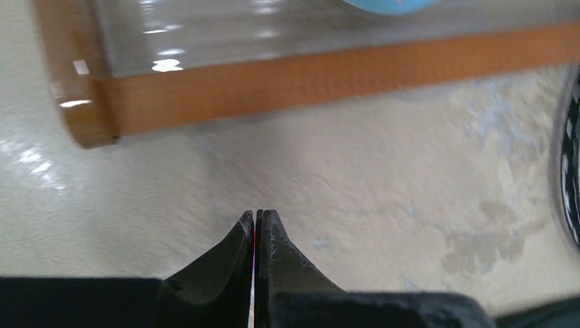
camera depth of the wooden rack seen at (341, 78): 0.15 m
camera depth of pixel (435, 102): 0.19 m
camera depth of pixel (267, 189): 0.17 m
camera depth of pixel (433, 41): 0.16 m
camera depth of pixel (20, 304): 0.03 m
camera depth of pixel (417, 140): 0.19 m
